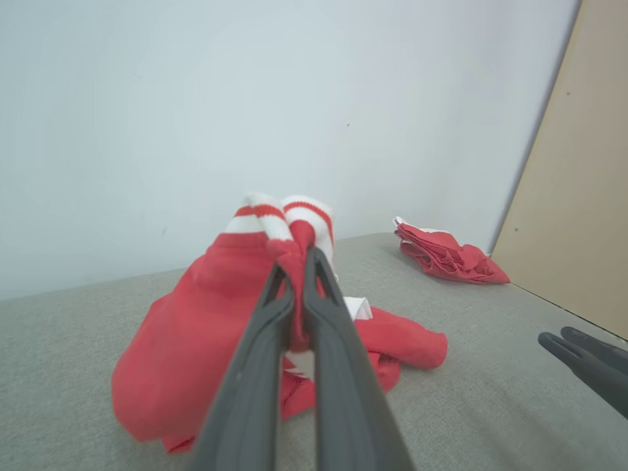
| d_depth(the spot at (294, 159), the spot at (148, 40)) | 8.7 inches |
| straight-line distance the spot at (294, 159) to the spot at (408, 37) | 15.4 inches |
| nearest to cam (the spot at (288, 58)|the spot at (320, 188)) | the spot at (288, 58) |
